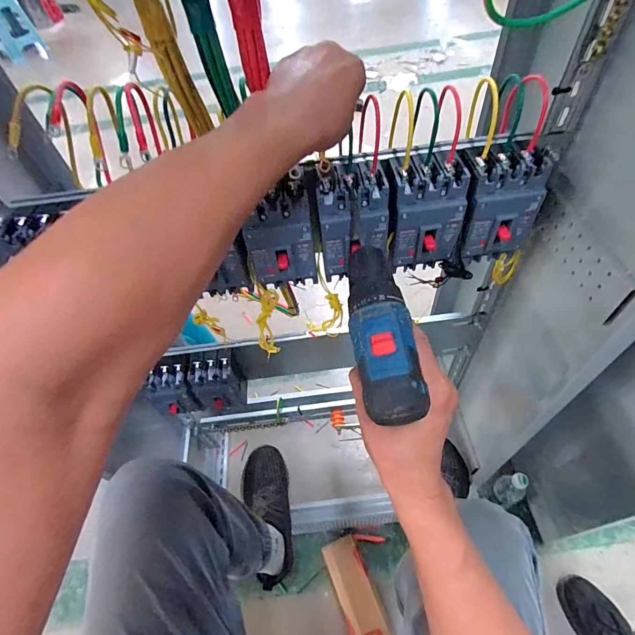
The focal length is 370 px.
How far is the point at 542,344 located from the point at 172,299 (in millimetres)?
533

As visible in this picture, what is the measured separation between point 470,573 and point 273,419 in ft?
2.269

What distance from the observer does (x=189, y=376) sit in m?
0.661

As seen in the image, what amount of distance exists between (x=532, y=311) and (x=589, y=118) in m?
0.258

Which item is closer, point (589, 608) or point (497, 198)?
point (497, 198)

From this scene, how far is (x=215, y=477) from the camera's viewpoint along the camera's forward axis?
113.4 cm

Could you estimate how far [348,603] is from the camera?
870mm

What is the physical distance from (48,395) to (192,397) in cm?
55.7

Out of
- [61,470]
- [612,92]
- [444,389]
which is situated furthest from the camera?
[612,92]

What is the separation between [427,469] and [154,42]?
400 mm

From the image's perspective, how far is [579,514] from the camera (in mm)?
755

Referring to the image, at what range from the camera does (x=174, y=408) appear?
69.2cm

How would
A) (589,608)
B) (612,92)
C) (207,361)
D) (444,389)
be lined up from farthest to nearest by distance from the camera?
(589,608), (207,361), (612,92), (444,389)

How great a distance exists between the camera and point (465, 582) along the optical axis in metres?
0.280

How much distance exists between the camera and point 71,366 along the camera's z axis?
0.521ft

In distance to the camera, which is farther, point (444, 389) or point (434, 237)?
point (434, 237)

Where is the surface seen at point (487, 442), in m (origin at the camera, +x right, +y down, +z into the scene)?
(0.357, 0.262, 0.786)

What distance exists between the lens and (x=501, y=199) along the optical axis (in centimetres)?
39.9

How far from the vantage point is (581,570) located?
931mm

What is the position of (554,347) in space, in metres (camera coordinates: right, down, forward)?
(0.326, 0.041, 0.515)

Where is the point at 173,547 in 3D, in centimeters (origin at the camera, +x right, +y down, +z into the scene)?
(-16.0, 25.5, 41.6)

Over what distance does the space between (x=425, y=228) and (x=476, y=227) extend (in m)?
0.060

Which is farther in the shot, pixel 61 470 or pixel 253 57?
pixel 253 57
